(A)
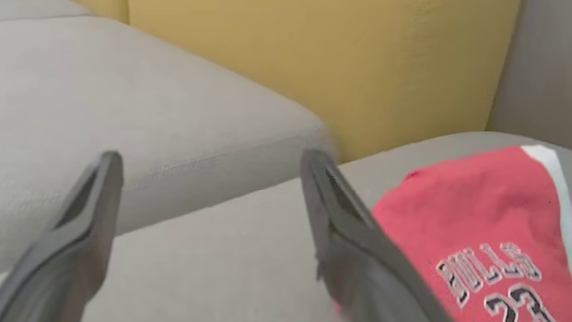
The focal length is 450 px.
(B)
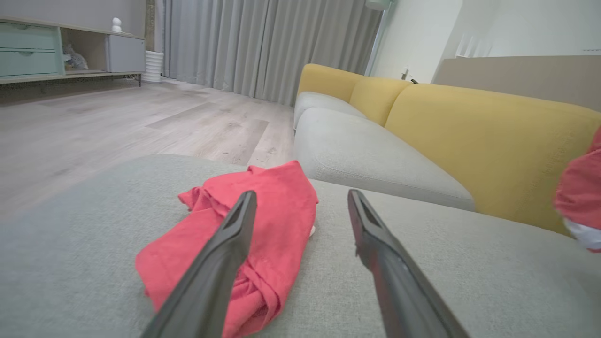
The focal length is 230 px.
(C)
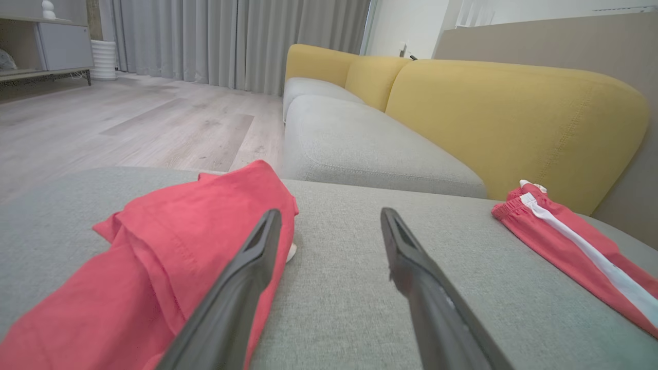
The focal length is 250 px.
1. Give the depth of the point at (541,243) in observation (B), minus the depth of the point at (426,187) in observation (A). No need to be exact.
10 centimeters.
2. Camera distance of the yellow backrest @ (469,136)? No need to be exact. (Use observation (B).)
87 centimeters.
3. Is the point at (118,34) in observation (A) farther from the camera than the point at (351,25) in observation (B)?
No.
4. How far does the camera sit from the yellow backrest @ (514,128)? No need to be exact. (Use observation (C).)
71 centimeters.
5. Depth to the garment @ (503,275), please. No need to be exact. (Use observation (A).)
29 centimeters.
